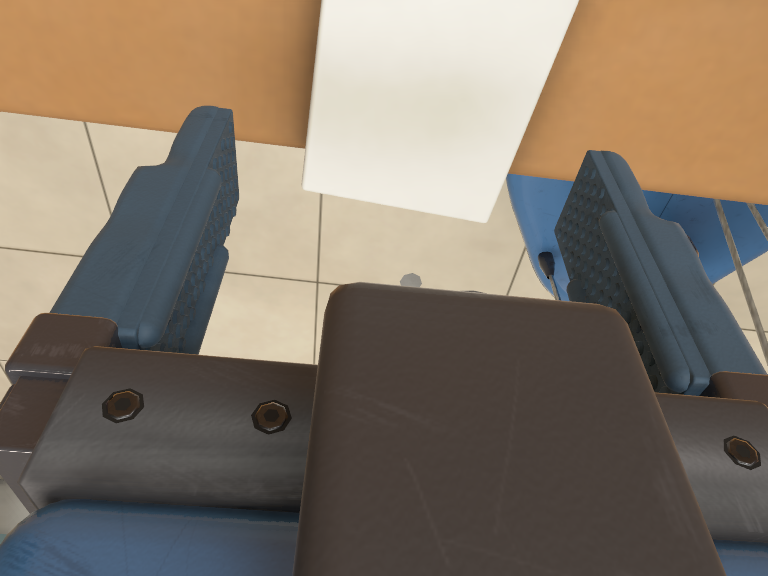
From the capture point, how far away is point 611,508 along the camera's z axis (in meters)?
0.042

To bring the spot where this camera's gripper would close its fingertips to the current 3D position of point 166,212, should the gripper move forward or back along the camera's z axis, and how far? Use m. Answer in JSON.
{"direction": "back", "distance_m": 0.046}

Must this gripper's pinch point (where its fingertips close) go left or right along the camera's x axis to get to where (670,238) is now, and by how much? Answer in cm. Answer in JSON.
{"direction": "right", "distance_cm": 5.6}

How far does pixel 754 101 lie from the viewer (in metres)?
0.212

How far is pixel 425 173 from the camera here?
223 mm

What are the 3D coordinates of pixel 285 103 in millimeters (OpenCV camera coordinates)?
(-39, -72, 220)

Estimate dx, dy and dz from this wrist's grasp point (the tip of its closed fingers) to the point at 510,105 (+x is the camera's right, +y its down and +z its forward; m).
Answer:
(0.039, -0.034, 0.046)

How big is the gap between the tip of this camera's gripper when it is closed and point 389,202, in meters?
0.079

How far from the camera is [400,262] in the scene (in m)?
1.421

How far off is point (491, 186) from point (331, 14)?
8.8 centimetres

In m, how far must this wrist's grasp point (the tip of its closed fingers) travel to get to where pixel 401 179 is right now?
0.071

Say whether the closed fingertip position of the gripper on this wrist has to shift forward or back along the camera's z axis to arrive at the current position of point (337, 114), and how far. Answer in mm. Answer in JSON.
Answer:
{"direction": "forward", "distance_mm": 52}

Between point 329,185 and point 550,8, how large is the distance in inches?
4.00

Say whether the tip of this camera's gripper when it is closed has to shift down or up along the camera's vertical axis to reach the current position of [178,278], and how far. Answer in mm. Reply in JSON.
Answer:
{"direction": "down", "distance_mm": 30}

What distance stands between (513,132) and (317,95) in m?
0.073

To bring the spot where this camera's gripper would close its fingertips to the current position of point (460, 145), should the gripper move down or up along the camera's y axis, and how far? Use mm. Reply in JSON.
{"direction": "up", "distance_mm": 23}

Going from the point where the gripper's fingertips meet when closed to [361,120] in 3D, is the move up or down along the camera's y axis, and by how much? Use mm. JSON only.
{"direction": "up", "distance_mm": 30}

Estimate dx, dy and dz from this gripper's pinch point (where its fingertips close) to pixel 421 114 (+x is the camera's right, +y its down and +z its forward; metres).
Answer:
(0.007, -0.032, 0.050)

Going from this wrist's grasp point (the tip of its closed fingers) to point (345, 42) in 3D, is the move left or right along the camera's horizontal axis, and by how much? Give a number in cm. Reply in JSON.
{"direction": "left", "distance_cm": 1.9}

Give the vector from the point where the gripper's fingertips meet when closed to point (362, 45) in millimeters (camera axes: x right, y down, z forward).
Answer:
(-13, -50, 34)
